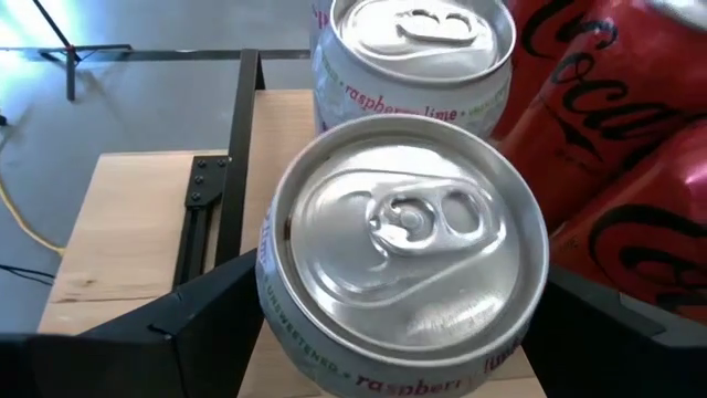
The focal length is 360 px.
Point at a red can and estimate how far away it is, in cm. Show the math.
Pixel: (622, 95)
Edges: (568, 49), (644, 148)
Apparent span = √((644 - 568)² + (148 - 49)²) = 125 px
True span ≈ 4.7 cm
Distance from the camera = focal length × true span / apparent span = 360 × 4.7 / 125 = 13.5 cm
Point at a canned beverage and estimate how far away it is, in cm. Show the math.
Pixel: (401, 270)
Edges: (259, 255), (547, 255)
Apparent span = 547 - 259 = 288 px
True span ≈ 6.1 cm
Distance from the camera = focal length × true span / apparent span = 360 × 6.1 / 288 = 7.6 cm
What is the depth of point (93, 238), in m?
0.35
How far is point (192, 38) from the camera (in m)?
1.83
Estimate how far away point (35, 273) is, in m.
1.17
